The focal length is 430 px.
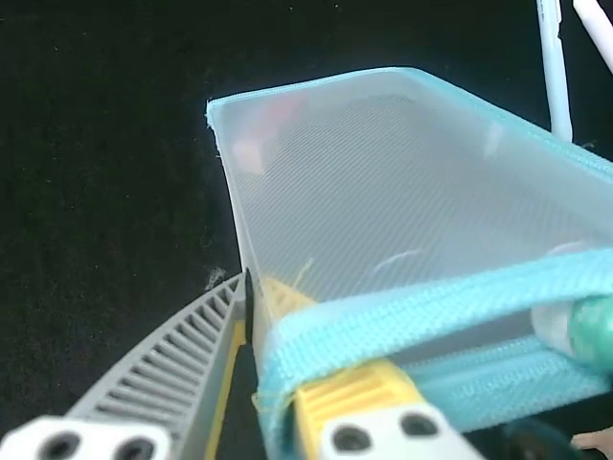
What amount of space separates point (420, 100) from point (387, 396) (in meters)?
0.203

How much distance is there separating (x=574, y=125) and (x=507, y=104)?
0.044 metres

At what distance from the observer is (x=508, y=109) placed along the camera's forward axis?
273 millimetres

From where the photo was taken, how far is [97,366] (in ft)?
0.847

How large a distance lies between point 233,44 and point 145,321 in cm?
17.6

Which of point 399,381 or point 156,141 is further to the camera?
point 156,141

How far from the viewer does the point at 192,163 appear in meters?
0.263

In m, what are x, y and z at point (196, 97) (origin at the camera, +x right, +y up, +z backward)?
(-0.060, 0.077, -0.266)

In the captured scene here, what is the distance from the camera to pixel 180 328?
10.8cm

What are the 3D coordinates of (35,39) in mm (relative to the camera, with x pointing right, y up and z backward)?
(-159, 112, -267)

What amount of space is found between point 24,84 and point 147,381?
9.89 inches

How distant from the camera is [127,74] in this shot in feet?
0.874

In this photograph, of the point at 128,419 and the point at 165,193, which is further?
the point at 165,193

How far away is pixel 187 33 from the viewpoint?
26.9 centimetres

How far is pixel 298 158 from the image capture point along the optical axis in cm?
23.4

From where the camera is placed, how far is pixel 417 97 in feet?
0.818

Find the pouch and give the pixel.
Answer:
(383, 192)
